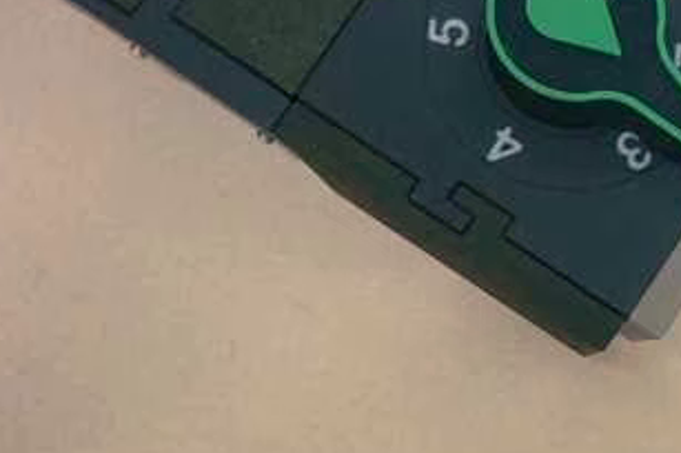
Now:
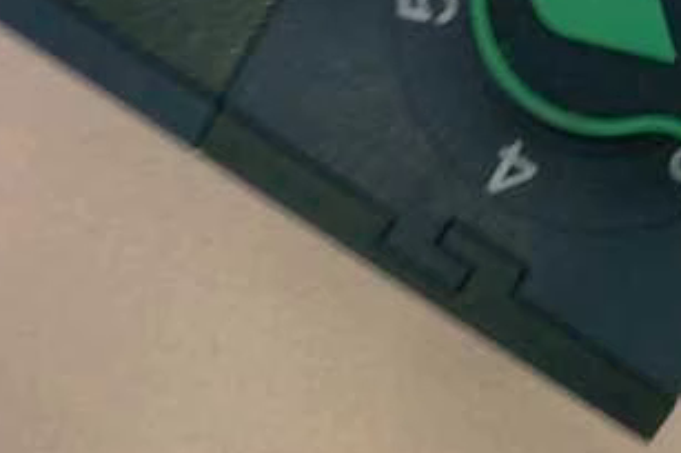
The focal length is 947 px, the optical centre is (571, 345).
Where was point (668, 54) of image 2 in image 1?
[616, 50]
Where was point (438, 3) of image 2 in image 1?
[455, 32]
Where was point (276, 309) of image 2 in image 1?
[289, 323]
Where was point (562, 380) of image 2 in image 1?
[539, 302]
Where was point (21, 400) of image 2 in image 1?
[56, 403]
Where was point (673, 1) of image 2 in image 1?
[619, 18]
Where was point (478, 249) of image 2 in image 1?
[478, 202]
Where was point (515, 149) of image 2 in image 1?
[507, 132]
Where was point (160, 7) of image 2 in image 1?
[257, 32]
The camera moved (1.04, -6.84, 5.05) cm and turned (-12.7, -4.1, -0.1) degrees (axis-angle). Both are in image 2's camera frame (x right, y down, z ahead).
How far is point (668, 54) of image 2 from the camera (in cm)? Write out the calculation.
Match in image 1: (616, 50)
Lens distortion: small
Without the rotation = (616, 50) rotated by (12.7, 4.1, 0.1) degrees = (694, -205)
Disparity in y = -205 - 54 = -259 px
Pixels from centre = -205 - 345 = -550 px
Depth = (focal length × move down - pixels from centre × move ahead) / disparity = (947 × (-6.84) - (-550) × 5.05) / (-259) = (-6477.48 - (-2777.5)) / (-259) = -3699.98 / (-259) = 14.3 cm
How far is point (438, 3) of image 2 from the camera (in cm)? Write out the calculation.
Match in image 1: (455, 32)
Lens distortion: small
Without the rotation = (455, 32) rotated by (12.7, 4.1, 0.1) degrees = (516, -221)
Disparity in y = -221 - 3 = -224 px
Pixels from centre = -221 - 345 = -566 px
Depth = (focal length × move down - pixels from centre × move ahead) / disparity = (947 × (-6.84) - (-566) × 5.05) / (-224) = (-6477.48 - (-2858.3)) / (-224) = -3619.18 / (-224) = 16.2 cm
